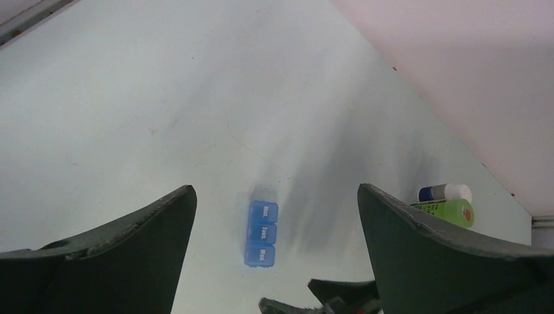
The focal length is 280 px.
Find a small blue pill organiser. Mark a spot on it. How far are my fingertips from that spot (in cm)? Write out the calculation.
Where the fingertips would meet: pixel (276, 193), depth ≈ 14.9 cm
Small blue pill organiser: pixel (264, 209), depth ≈ 38.3 cm
Forward = object depth - fingertip depth = 38.3 - 14.9 = 23.4 cm
Right of the fingertips ≈ -1.9 cm
Down from the fingertips ≈ 5.2 cm
Distance = √(forward² + right² + down²) = √(23.4² + (-1.9)² + 5.2²) = 24.0 cm
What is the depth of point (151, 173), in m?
0.347
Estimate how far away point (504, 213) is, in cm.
75.0
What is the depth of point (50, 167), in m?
0.299
